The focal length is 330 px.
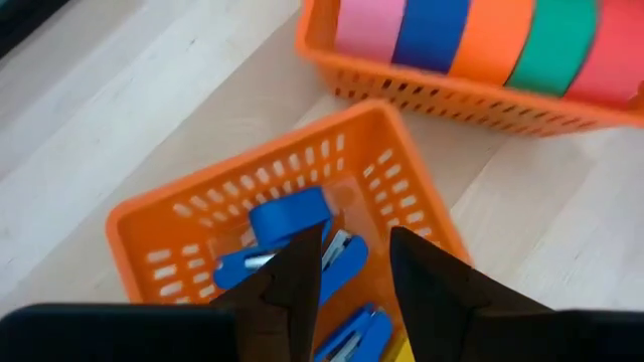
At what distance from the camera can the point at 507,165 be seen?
18.4cm

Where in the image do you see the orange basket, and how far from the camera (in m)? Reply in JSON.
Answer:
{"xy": [243, 160], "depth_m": 0.119}

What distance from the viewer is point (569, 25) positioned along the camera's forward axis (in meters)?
0.126

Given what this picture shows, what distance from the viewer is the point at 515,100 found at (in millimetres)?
127

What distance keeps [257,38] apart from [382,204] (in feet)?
0.396

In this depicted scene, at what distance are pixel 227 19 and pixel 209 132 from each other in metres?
0.070

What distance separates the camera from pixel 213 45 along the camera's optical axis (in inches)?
7.40

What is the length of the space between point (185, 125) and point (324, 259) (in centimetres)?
10.6

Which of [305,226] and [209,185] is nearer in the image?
[209,185]

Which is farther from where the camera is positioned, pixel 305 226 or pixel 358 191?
pixel 358 191

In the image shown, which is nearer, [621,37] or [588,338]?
[588,338]

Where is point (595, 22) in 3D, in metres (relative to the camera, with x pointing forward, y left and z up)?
(0.126, -0.105, 0.063)

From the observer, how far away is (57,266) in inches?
6.54

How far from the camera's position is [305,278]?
7.1 centimetres

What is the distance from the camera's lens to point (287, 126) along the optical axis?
0.182 metres

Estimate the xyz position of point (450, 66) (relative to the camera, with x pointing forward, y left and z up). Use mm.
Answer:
(134, -52, 49)

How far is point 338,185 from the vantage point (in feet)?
0.575

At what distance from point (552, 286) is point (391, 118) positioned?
0.138 m
